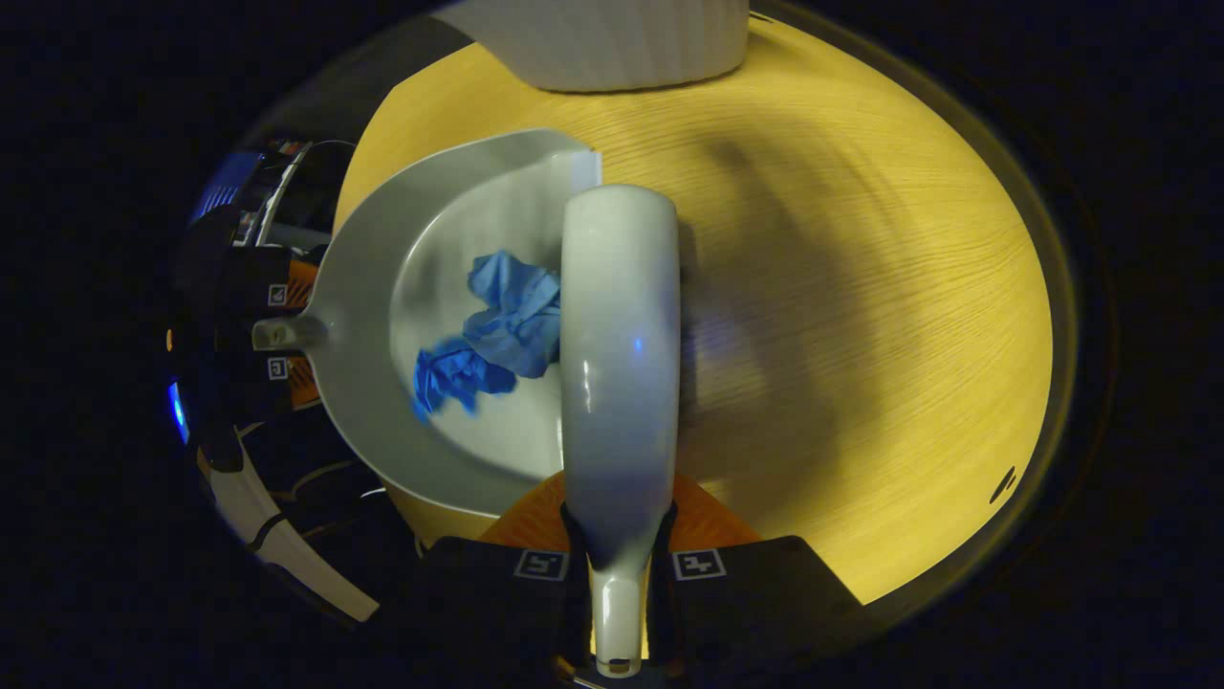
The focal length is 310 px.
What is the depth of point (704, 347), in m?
0.13
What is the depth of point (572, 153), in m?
0.14
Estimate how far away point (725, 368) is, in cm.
13.3
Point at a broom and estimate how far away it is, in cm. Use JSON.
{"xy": [620, 335], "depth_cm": 9.5}
